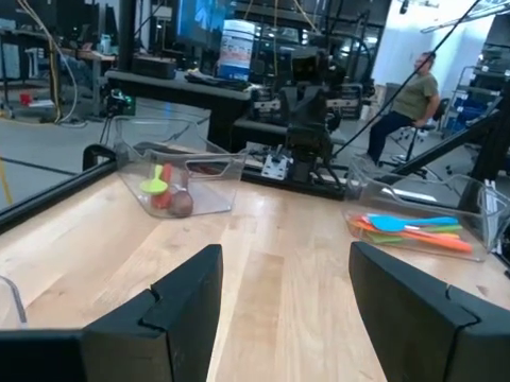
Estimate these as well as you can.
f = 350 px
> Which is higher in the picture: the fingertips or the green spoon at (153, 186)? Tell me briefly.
In the picture, the green spoon at (153, 186) appears higher than the fingertips.
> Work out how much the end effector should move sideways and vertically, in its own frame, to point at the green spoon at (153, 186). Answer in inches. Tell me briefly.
Go 6.1 inches left and 4.2 inches down.
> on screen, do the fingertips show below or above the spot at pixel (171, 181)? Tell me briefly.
The fingertips appear below the spot at pixel (171, 181) in the picture.
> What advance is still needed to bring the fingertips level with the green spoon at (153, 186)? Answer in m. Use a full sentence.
Along where the gripper points, the separation between its tips and the green spoon at (153, 186) is 0.384 metres.
